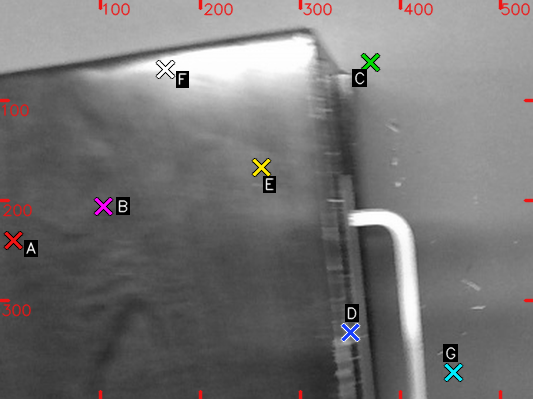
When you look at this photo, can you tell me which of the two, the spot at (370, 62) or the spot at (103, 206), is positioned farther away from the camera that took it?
the spot at (370, 62)

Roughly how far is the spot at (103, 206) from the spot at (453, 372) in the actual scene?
338 millimetres

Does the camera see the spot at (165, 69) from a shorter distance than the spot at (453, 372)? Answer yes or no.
yes

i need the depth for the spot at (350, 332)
262 millimetres

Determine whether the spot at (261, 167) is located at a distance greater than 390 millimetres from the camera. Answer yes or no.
no

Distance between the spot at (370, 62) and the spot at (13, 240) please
290 millimetres

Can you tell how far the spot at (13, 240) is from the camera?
282 millimetres

